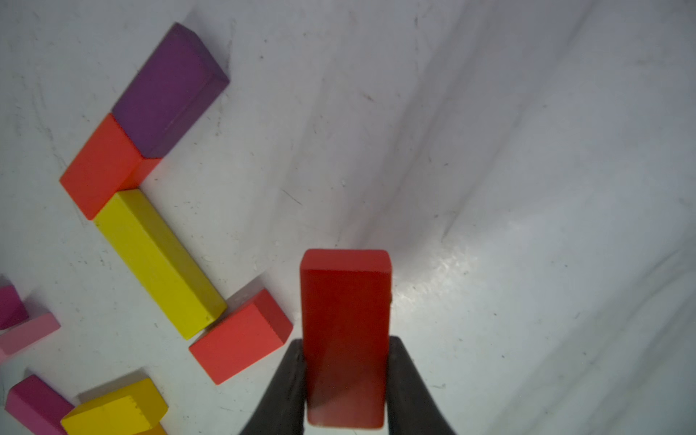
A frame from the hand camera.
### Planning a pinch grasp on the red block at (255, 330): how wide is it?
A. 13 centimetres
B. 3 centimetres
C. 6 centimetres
B

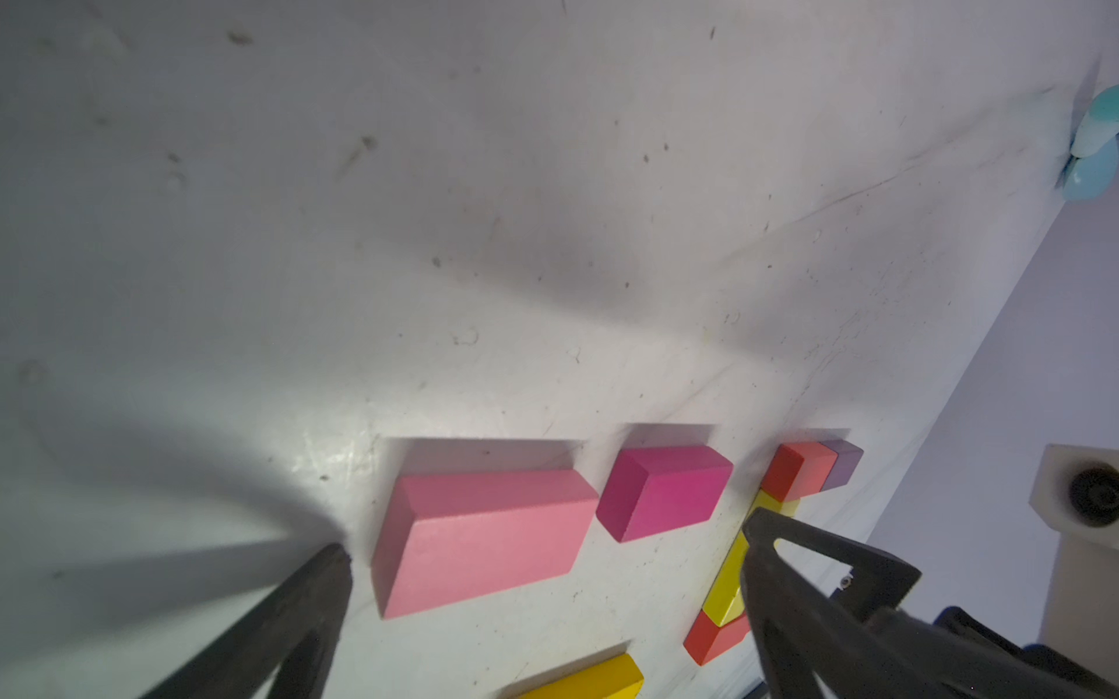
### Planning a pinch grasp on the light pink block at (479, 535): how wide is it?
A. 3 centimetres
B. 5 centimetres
A

